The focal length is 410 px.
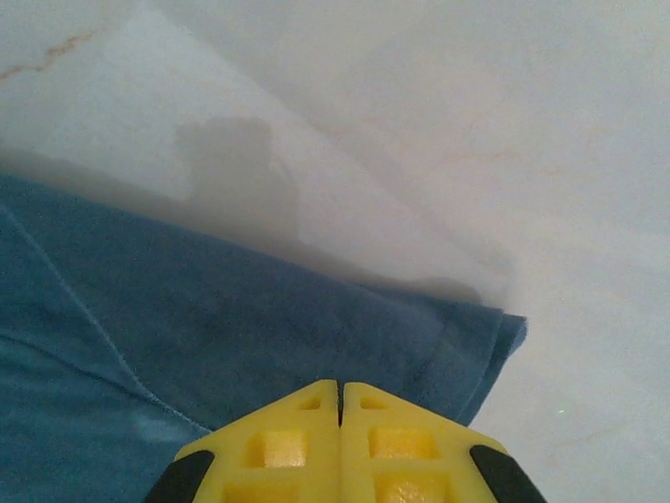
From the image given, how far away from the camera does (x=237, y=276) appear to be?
5.91 inches

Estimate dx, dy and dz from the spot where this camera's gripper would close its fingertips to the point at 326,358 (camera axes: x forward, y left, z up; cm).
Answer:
(6.9, 0.5, -0.8)

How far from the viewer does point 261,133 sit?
5.69 inches

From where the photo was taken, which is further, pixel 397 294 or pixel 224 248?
pixel 397 294

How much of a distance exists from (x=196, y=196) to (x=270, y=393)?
0.08 meters

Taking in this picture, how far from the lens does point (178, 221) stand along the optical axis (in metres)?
0.14

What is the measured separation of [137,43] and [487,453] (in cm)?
14.5

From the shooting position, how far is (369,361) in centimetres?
16.6

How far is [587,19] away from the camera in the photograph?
0.541ft

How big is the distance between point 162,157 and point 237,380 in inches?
3.36

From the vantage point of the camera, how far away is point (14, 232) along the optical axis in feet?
0.42

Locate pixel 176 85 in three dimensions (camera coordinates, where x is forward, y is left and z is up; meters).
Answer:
(0.135, 0.052, 0.054)

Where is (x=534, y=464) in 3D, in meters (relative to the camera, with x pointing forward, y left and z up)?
(0.217, -0.106, -0.114)

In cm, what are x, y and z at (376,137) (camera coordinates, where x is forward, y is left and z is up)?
(15.5, -1.5, 4.3)

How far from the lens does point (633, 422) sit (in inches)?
9.02

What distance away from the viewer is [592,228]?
7.48 inches

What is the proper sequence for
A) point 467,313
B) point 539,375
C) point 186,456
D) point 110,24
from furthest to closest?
point 539,375
point 467,313
point 110,24
point 186,456

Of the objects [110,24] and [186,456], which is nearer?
[186,456]

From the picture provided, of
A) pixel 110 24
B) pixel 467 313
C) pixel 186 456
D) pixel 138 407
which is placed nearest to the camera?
pixel 186 456

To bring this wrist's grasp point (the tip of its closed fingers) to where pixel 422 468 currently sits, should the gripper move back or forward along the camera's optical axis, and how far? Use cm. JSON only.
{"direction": "back", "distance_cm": 3.5}

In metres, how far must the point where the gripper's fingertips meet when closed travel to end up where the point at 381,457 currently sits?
0.02

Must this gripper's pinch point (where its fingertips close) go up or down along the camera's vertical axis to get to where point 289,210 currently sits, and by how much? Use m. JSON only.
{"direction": "up", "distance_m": 0.050}

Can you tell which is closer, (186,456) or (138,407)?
(186,456)

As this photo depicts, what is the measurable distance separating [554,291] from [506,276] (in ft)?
0.10

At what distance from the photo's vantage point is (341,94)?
0.15 metres

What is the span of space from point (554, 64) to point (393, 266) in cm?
10.5

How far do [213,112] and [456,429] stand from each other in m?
0.12
